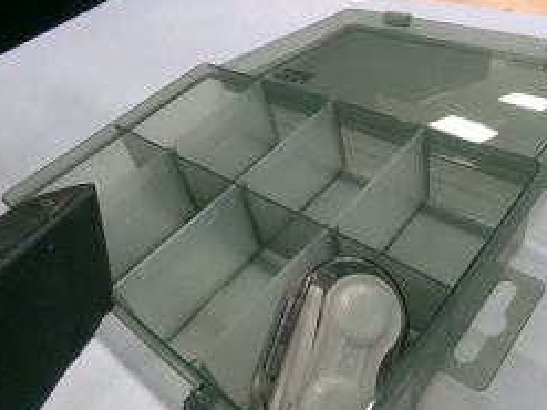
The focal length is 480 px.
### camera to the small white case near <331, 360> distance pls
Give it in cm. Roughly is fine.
around 14 cm

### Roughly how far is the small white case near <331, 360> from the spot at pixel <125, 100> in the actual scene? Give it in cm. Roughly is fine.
around 28 cm

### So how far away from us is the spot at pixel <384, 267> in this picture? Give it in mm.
around 155 mm

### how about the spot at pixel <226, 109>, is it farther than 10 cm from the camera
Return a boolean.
true

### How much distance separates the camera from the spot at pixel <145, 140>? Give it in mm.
around 237 mm

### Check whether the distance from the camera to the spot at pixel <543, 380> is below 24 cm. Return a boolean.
true

